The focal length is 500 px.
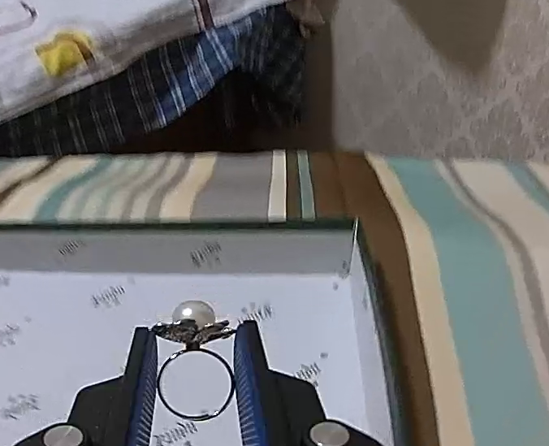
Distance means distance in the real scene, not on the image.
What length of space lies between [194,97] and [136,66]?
10.3cm

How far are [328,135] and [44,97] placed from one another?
1.944ft

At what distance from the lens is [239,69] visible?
0.747 metres

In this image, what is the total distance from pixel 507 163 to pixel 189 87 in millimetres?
511

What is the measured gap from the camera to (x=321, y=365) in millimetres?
216

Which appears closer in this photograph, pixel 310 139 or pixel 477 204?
pixel 477 204

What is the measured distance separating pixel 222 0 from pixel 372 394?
72.7 cm

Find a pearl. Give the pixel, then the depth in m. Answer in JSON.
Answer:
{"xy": [196, 371], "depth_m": 0.213}

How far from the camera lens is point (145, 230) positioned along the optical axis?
0.248 metres

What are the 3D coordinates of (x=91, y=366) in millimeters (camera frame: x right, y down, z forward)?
(-83, 67, 212)

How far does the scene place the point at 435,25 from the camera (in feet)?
2.372

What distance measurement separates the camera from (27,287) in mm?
251

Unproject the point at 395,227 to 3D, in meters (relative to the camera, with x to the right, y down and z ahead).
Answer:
(0.071, 0.003, 0.286)

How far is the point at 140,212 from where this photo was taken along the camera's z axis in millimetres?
293

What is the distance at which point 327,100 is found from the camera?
0.978m

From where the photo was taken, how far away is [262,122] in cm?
106.3

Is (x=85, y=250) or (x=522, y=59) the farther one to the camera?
(x=522, y=59)

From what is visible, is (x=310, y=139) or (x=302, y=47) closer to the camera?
(x=302, y=47)
